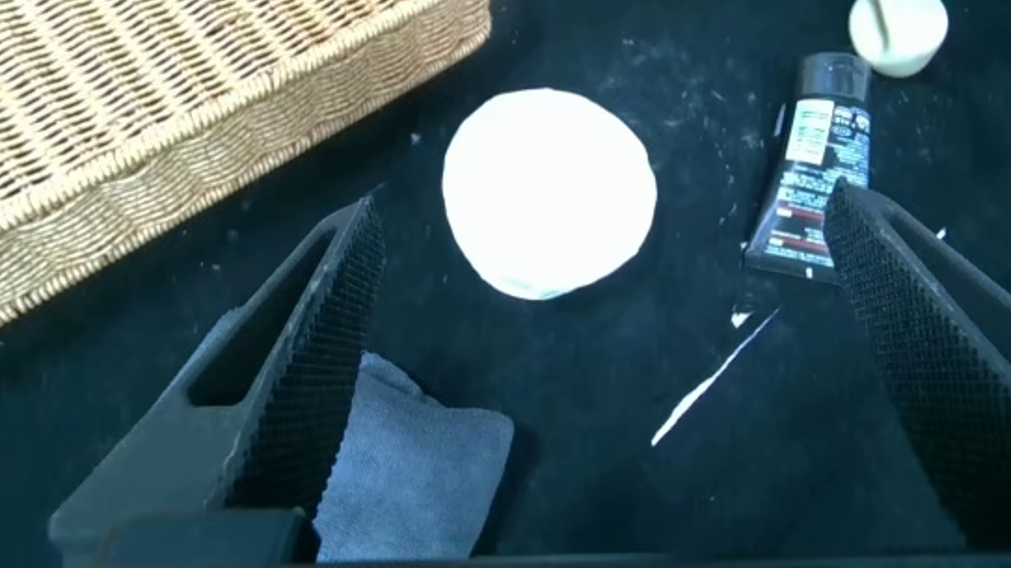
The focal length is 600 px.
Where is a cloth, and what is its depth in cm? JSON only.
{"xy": [423, 453], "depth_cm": 23.3}
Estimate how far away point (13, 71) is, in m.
0.288
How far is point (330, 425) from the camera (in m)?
0.094
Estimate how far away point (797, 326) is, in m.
0.330
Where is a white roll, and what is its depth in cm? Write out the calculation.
Location: (548, 177)
Edges: (448, 222), (646, 156)
Apparent size = sqrt((646 - 448)^2 + (222 - 156)^2) = 209 px
Real size: about 10.4 cm
Depth = focal length * real size / apparent size = 600 * 10.4 / 209 = 29.9 cm
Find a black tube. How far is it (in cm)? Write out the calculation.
Location: (829, 121)
Edges: (792, 272), (847, 54)
Apparent size = sqrt((847 - 792)^2 + (272 - 54)^2) = 225 px
Real size: about 12.8 cm
Depth = focal length * real size / apparent size = 600 * 12.8 / 225 = 34.1 cm
